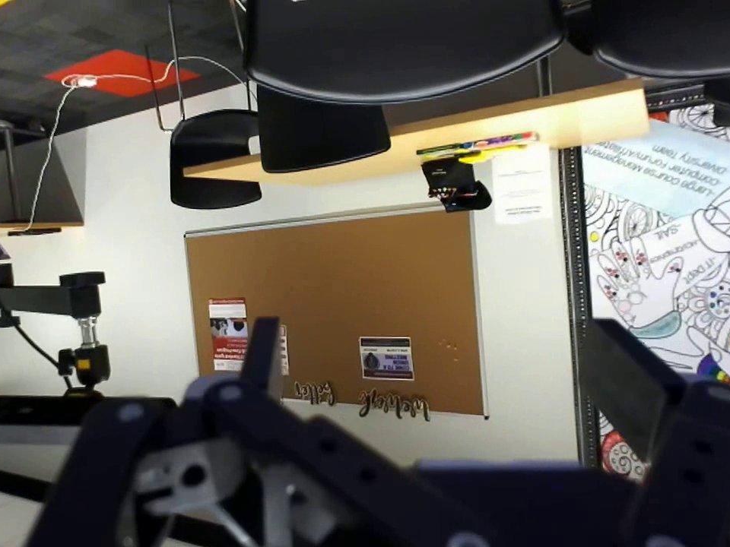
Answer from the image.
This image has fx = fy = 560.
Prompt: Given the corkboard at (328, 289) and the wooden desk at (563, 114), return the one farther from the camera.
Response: The corkboard is deeper.

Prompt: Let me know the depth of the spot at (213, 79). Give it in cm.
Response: I'd say 325.1 centimetres.

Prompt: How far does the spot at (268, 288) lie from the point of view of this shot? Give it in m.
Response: 3.206 metres from the camera.

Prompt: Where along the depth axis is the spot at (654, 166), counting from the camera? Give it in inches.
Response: Maybe 88.5 inches.

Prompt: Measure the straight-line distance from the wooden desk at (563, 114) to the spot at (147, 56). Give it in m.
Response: Close to 2.200 metres.

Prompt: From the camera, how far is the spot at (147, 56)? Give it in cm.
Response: Estimated at 284.6 centimetres.

